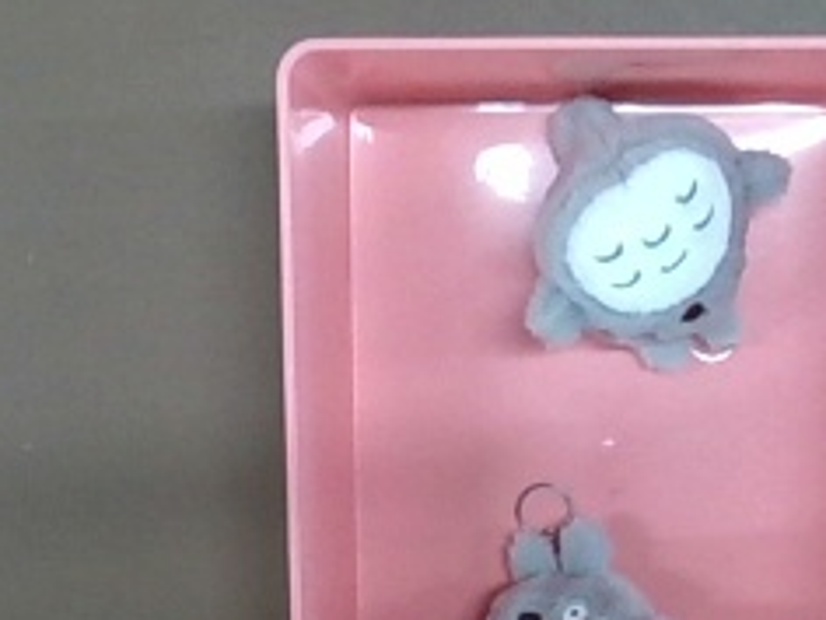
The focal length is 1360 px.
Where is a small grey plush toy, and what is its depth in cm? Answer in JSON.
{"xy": [645, 211], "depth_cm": 50.7}
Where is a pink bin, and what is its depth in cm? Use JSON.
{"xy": [764, 485], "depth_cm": 59.5}
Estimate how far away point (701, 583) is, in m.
0.603
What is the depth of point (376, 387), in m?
0.591
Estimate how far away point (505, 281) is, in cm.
58.4
